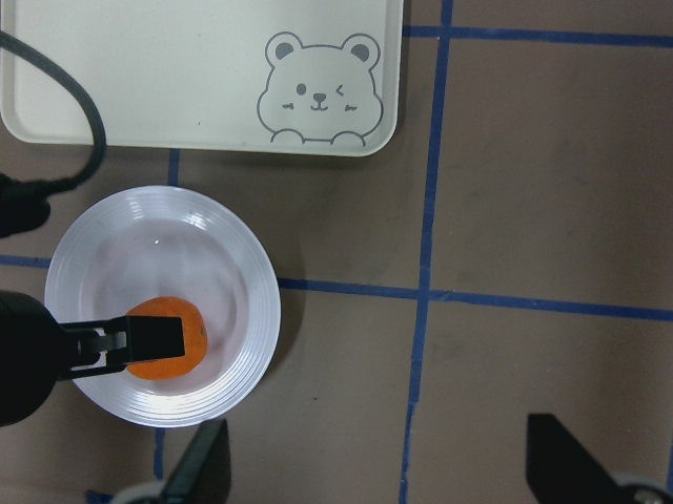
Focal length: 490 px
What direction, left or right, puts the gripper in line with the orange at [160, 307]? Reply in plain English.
Left, that's it.

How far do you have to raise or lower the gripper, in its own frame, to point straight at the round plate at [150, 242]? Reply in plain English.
Move the gripper 3.4 centimetres up.

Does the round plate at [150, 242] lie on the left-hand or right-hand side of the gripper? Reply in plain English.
The round plate at [150, 242]? left.

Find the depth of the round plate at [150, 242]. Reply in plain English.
The depth is 46.1 centimetres.

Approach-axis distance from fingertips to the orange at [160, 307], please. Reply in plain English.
About 26.3 centimetres.

